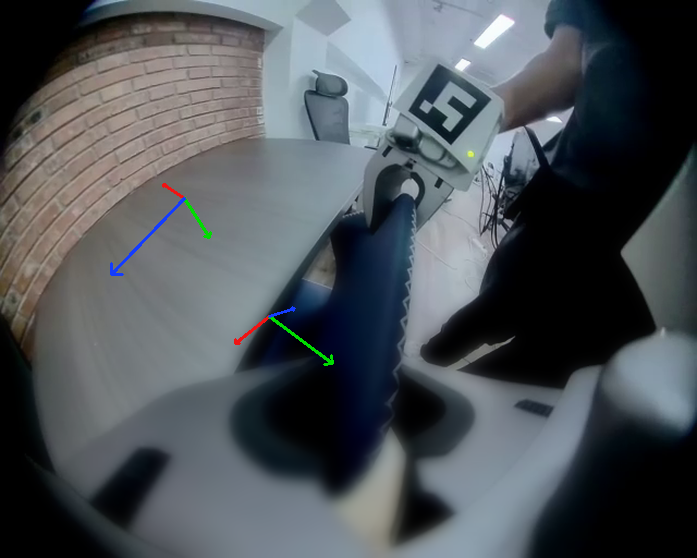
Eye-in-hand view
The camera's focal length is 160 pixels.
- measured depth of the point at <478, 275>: 131.1 cm
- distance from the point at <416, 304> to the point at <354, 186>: 95.1 cm
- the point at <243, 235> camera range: 18.5 cm
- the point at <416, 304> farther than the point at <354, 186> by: 75.5 cm
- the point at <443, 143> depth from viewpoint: 10.3 cm
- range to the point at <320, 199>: 25.7 cm
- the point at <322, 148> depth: 50.8 cm
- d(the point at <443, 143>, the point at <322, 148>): 57.1 cm
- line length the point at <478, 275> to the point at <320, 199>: 164.6 cm
